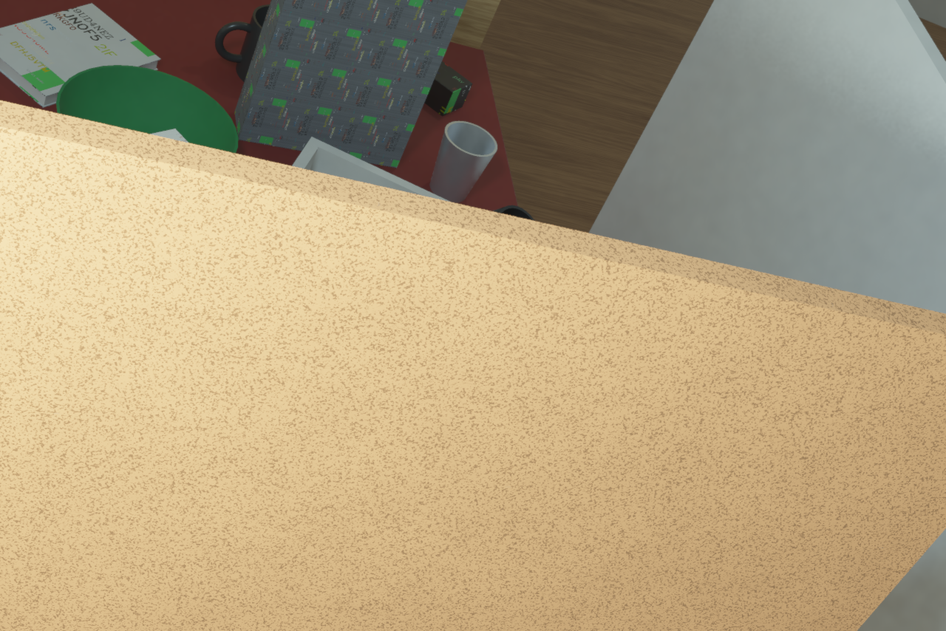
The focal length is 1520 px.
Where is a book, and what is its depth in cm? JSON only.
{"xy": [66, 50], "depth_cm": 171.0}
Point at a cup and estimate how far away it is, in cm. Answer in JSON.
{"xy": [461, 159], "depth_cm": 174.7}
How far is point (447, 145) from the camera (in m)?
1.749
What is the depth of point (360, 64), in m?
1.692
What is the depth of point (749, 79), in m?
1.950
